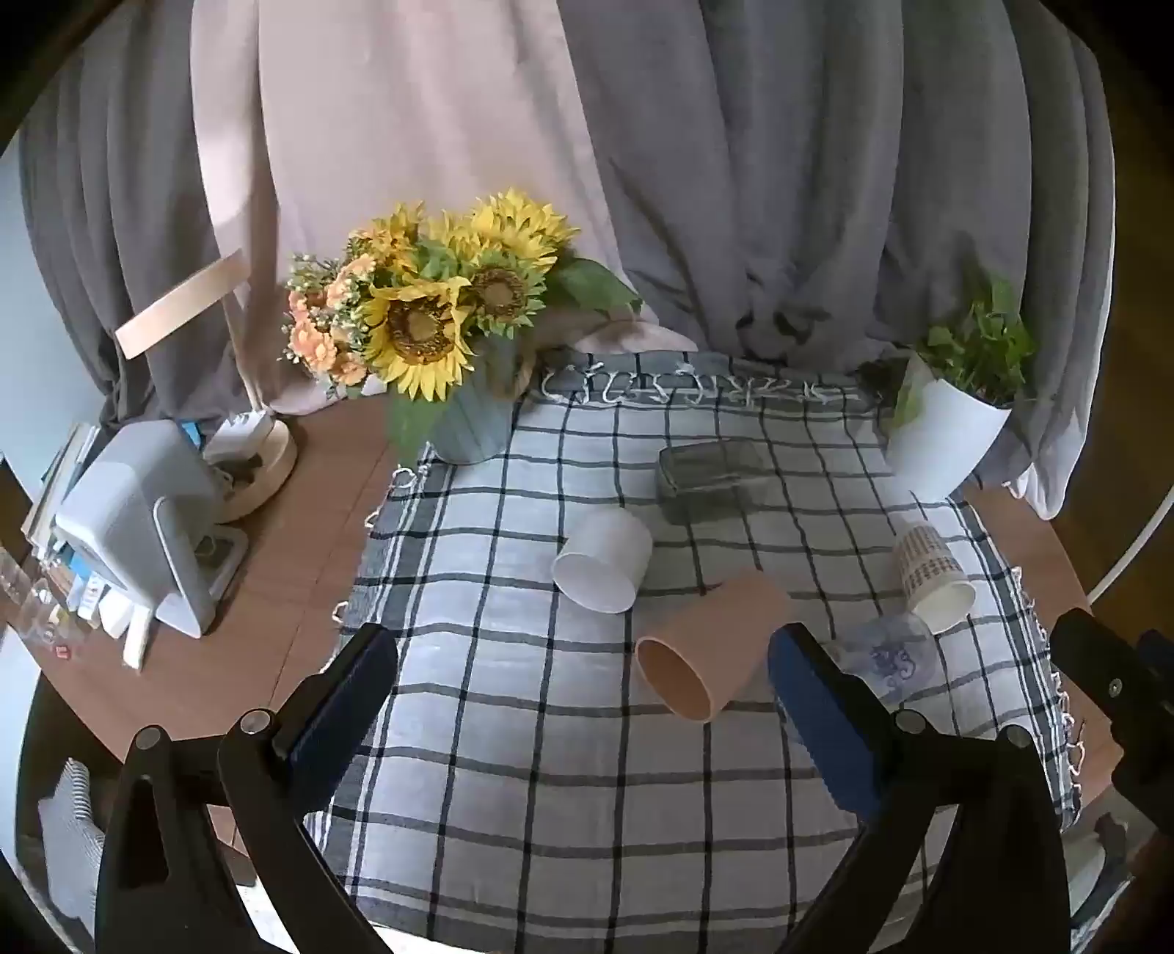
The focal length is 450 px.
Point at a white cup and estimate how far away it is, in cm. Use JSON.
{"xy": [601, 564], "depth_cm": 32.3}
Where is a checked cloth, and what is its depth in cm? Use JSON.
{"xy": [523, 800], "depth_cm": 25.7}
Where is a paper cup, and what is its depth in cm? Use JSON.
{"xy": [703, 654], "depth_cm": 26.1}
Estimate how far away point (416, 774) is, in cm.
26.6
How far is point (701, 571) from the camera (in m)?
0.387
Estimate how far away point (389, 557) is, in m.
0.404
